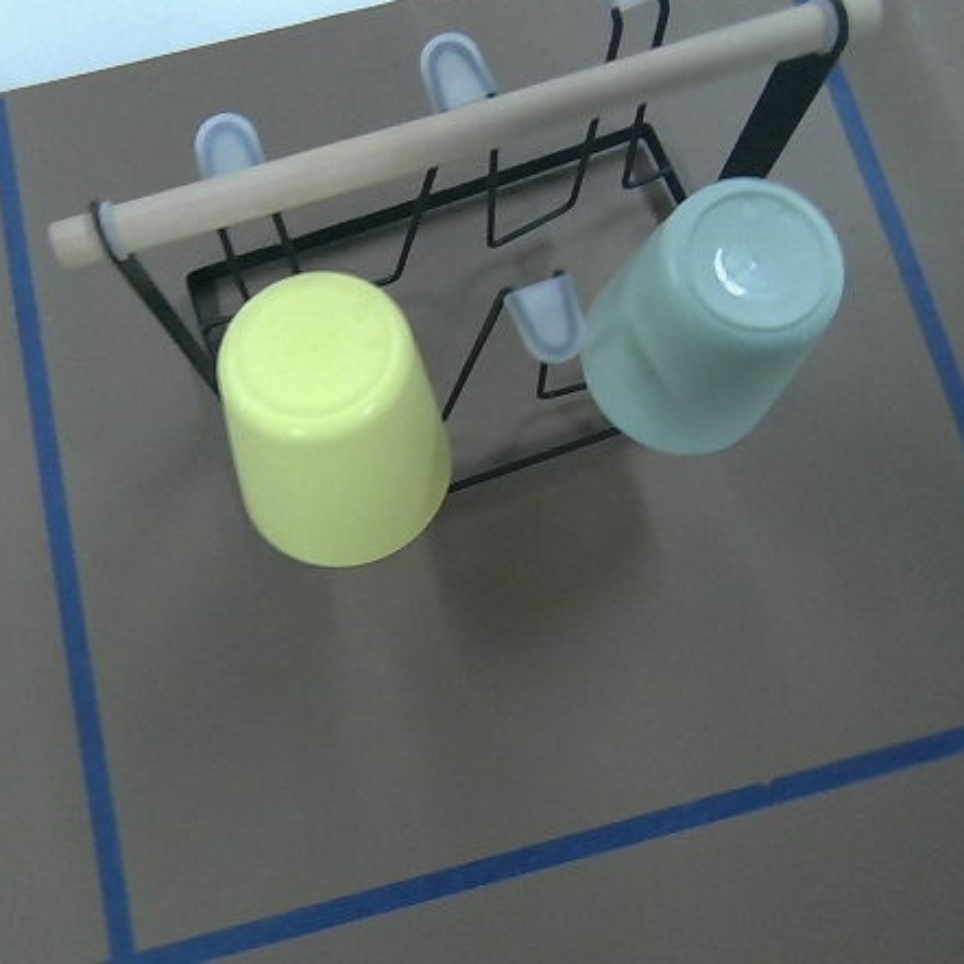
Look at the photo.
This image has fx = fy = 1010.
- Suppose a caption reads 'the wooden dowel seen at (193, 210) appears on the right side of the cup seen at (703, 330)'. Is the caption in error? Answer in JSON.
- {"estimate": "yes"}
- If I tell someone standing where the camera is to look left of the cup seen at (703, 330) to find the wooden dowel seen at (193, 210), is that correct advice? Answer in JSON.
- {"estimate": "yes"}
